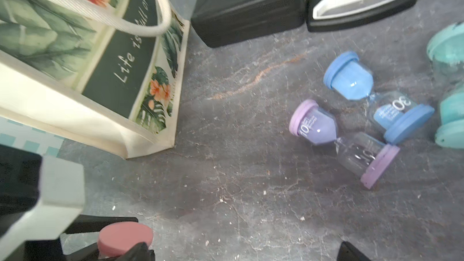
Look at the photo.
Please say distance from gripper finger tip until the canvas bag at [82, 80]. -> 26.7 centimetres.
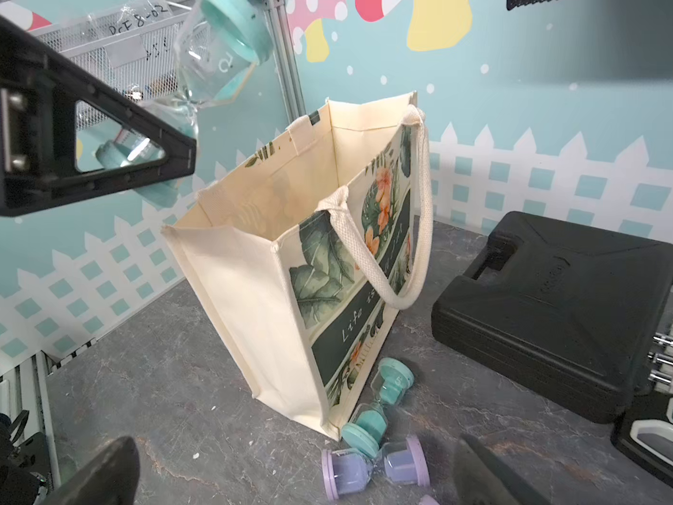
Please say distance from gripper finger tip until the canvas bag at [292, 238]. -> 16.2 centimetres.
